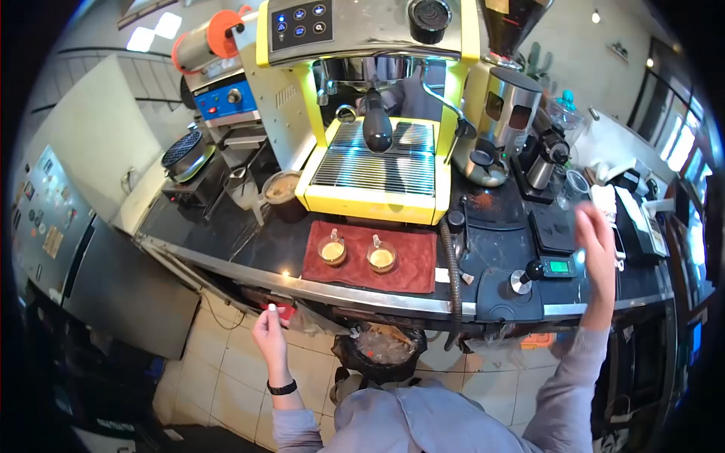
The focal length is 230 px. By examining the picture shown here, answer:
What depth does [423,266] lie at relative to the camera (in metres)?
0.474

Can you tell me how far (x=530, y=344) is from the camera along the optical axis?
82.8 cm

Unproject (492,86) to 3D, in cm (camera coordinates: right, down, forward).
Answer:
(25.2, -28.3, 35.6)

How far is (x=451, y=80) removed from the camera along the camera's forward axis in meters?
0.342

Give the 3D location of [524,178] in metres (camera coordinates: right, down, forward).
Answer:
(0.485, -0.149, 0.585)

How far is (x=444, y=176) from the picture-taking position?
17.67 inches

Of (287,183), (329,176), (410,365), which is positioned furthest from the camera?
(410,365)

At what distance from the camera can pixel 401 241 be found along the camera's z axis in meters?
0.513

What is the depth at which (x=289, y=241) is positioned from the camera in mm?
548

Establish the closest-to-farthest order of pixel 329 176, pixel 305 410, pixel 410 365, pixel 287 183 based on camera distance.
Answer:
1. pixel 305 410
2. pixel 329 176
3. pixel 287 183
4. pixel 410 365

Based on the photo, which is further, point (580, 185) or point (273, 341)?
point (580, 185)

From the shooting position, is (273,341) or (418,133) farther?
(418,133)

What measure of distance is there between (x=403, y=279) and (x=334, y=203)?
0.206 meters

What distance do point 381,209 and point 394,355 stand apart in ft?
2.341

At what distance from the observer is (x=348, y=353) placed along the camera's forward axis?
983 millimetres

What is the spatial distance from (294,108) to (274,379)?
0.650m

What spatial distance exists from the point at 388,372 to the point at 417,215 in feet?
2.698

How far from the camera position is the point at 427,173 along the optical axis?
46.1cm

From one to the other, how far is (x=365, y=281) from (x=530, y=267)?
0.337 metres

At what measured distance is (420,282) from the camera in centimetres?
45.2

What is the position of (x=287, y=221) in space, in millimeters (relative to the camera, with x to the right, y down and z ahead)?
(-205, -15, 576)

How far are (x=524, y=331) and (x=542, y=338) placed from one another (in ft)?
1.623

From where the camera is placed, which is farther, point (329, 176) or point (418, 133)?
point (418, 133)
